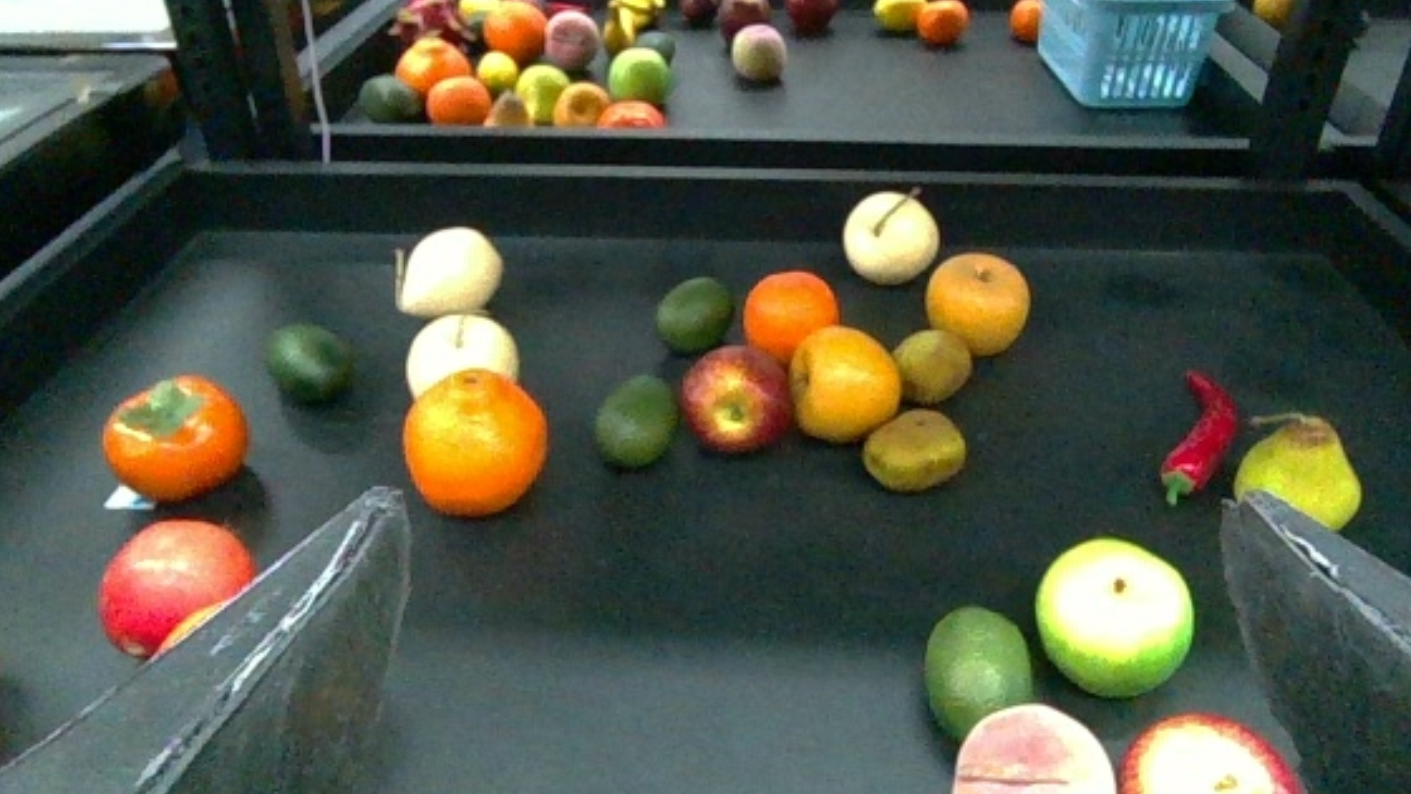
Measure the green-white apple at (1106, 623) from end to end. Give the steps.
Real span ≈ 8.6 cm
Edge pixels: (1059, 671), (1168, 563)
Span in pixels = √((1168 − 1059)² + (671 − 563)²) = 153 px
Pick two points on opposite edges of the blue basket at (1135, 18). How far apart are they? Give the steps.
Real span ≈ 27.0 cm
Edge pixels: (1044, 2), (1235, 2)
Span in pixels = 1235 − 1044 = 191 px
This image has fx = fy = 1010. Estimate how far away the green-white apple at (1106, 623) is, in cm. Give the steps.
Depth = focal length × real span / span in pixels = 1010 × 8.6 / 153 = 56.8 cm
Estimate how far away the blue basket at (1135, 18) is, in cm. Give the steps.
Depth = focal length × real span / span in pixels = 1010 × 27.0 / 191 = 142.8 cm
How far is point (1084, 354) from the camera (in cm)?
84.9
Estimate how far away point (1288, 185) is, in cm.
100.3
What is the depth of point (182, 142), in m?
1.098
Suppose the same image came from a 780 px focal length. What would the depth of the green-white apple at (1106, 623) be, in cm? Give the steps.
Depth = focal length × real span / span in pixels = 780 × 8.6 / 153 = 43.8 cm
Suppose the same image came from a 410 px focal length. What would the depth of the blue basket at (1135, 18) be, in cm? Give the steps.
Depth = focal length × real span / span in pixels = 410 × 27.0 / 191 = 58.0 cm
